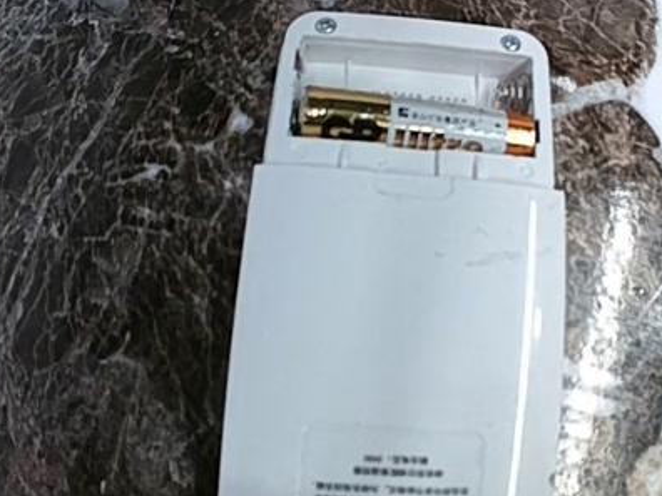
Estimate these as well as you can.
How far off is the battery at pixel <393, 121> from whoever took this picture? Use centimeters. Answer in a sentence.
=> The range from the camera to the battery at pixel <393, 121> is 9.9 cm.
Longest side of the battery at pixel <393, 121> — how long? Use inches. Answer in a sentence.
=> The span of the battery at pixel <393, 121> along its longest direction is 1.7 in.
